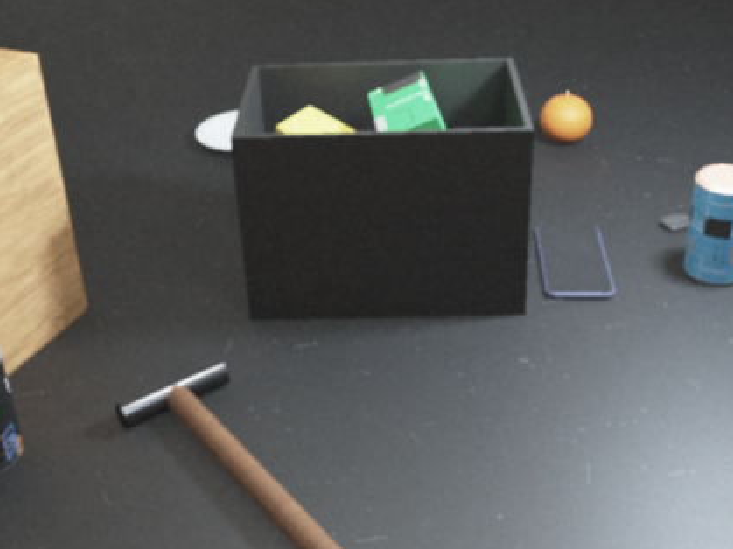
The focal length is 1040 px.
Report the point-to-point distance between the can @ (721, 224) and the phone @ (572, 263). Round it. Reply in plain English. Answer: Close to 17 cm.
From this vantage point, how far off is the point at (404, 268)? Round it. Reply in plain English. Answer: That's 110 cm.
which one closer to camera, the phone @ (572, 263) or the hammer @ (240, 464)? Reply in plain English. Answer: The hammer is closest.
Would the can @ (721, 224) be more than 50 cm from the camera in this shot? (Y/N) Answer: Y
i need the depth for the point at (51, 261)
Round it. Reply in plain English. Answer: Looks like 110 cm.
